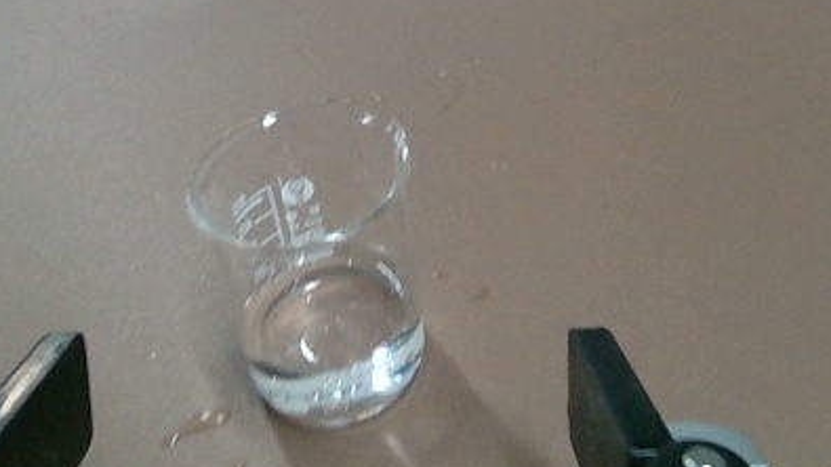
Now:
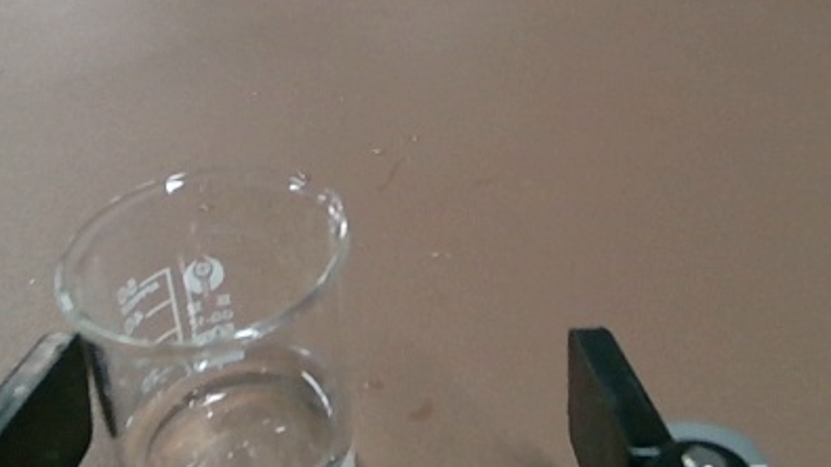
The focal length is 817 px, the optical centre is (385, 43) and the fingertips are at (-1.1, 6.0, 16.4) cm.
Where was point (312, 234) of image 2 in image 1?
[382, 157]
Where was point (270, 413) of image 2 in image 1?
[355, 296]
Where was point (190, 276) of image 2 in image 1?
[287, 192]
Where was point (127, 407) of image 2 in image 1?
[244, 292]
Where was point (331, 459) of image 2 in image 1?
[404, 330]
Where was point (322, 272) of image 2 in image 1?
[390, 189]
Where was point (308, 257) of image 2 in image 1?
[380, 174]
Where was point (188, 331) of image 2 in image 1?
[287, 234]
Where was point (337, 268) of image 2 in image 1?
[401, 186]
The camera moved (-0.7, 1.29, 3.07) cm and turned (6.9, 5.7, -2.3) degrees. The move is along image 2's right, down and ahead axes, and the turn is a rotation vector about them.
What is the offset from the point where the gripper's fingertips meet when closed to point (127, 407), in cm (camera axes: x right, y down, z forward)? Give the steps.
Match in image 1: (244, 292)
Lens distortion: small, but there's too little parallax to triangulate reliably
Depth ≈ 15.1 cm
Right of the camera = (x - centre x) × depth / focal length = (127 - 385) × 15.1 / 817 = -4.8 cm
Down from the camera = (y - centre y) × depth / focal length = (407 - 43) × 15.1 / 817 = 6.7 cm
From the fingertips = (right, down, depth) - fingertips = (-4.8, 6.7, 15.1) - (-1.1, 6.0, 16.4) = (-3.7, 0.7, -1.3) cm
Between the fingers? maybe
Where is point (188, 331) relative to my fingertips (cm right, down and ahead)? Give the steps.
Match in image 1: (287, 234)
Lens distortion: small
Corrected for the turn = (287, 234) rotated by (-6.9, -5.7, 2.3) degrees = (188, 340)
Disparity in y = 340 - 331 = 9 px, too small to triangulate
Depth ≈ 17.2 cm
Right of the camera = (x - centre x) × depth / focal length = (188 - 385) × 17.2 / 817 = -4.1 cm
Down from the camera = (y - centre y) × depth / focal length = (331 - 43) × 17.2 / 817 = 6.1 cm
From the fingertips = (right, down, depth) - fingertips = (-4.1, 6.1, 17.2) - (-1.1, 6.0, 16.4) = (-3.0, 0.1, 0.8) cm
Between the fingers? maybe
